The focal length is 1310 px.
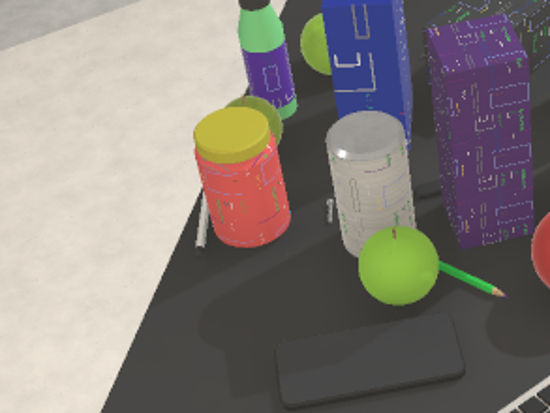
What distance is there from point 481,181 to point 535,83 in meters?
0.255

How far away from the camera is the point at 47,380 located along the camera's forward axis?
2.311 meters

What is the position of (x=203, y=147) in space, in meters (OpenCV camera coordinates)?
(-0.059, -0.050, 1.130)

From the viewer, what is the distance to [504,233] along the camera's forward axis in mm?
1142

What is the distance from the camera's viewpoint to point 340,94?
4.010 feet

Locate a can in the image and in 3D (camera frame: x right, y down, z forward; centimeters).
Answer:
[370,175], at (7.9, -2.6, 108.5)

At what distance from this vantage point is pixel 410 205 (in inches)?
44.58

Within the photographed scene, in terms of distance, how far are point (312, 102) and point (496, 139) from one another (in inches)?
12.32

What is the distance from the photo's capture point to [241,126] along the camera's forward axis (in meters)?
1.143

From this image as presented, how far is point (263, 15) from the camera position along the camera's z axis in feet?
4.144

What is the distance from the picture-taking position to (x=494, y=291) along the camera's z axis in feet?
3.589

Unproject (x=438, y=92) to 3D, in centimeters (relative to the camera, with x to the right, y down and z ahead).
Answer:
(13.5, -9.4, 108.3)

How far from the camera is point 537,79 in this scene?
1319mm

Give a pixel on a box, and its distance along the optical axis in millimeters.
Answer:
[483, 128], 1065 millimeters
